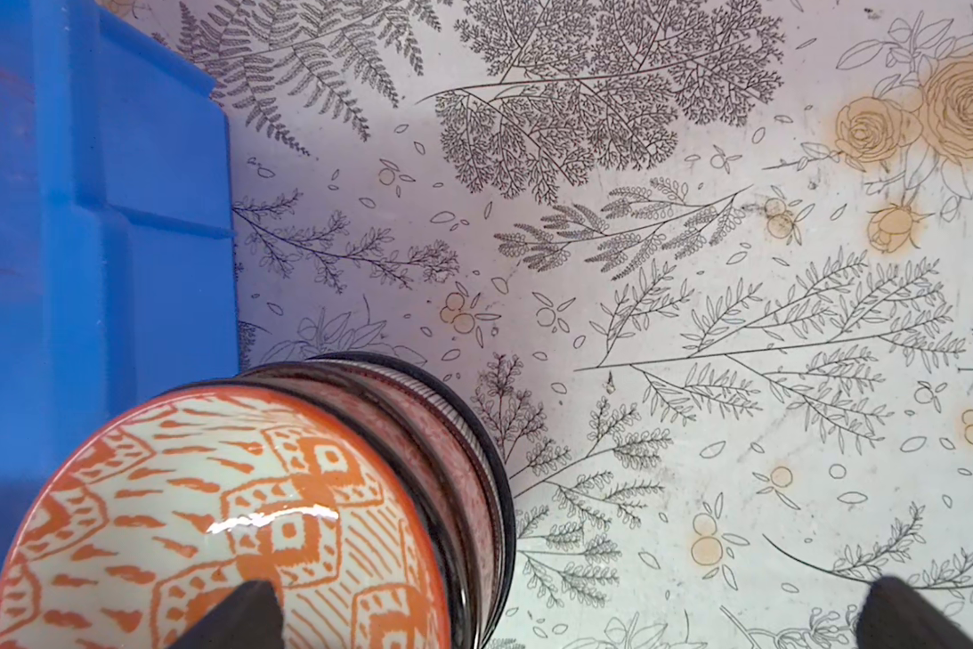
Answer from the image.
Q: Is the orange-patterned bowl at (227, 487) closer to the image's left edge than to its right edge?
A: yes
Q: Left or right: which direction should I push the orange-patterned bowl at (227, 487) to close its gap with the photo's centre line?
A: right
